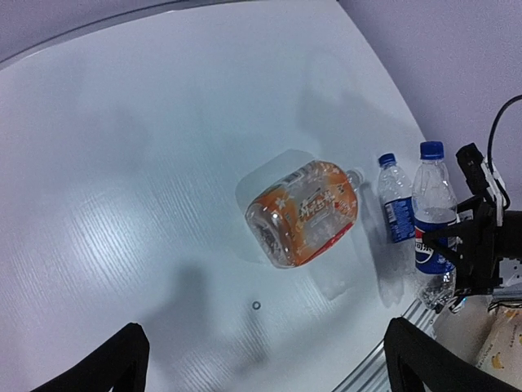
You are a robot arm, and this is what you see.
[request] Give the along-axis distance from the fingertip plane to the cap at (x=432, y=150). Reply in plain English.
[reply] About 0.253 metres.
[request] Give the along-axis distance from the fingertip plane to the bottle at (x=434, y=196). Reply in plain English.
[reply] About 0.225 metres.
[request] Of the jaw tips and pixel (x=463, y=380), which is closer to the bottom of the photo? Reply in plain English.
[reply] Pixel (x=463, y=380) is nearer the bottom of the photo than the jaw tips.
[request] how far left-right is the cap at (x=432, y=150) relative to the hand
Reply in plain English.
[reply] Roughly 0.239 metres right for the cap at (x=432, y=150).
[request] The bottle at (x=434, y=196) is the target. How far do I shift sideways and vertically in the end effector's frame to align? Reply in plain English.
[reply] Move the gripper 0.238 metres right and 0.056 metres down.
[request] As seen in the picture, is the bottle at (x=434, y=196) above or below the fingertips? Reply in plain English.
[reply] In the picture, the bottle at (x=434, y=196) is above the fingertips.
